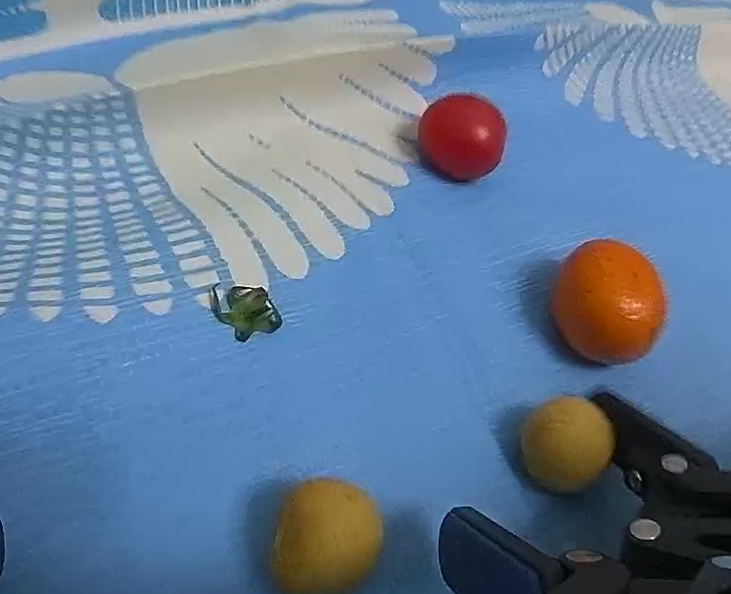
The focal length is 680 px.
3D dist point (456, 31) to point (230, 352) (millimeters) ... 190
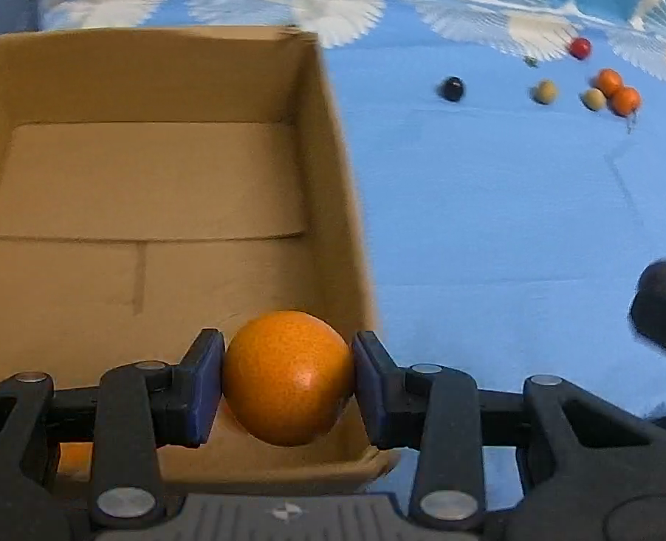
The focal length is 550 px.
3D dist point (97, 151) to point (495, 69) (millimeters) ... 472
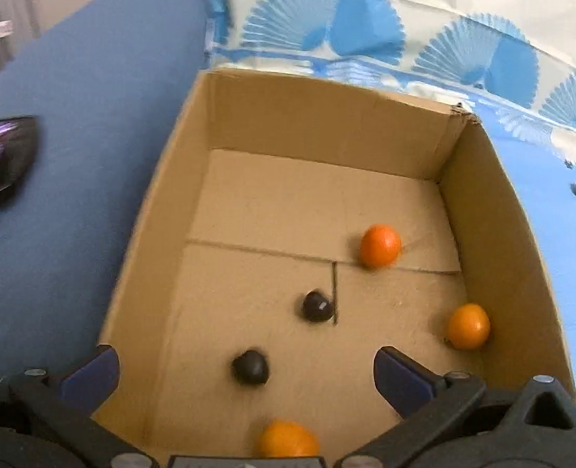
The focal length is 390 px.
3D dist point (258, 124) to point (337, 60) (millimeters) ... 314
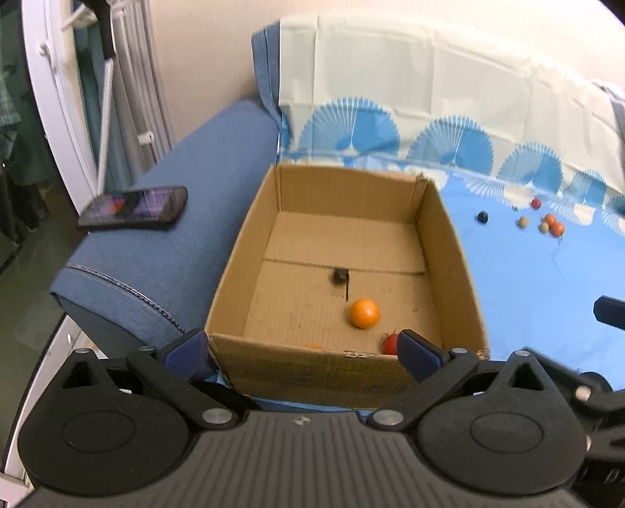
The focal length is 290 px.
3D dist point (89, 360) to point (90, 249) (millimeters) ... 282
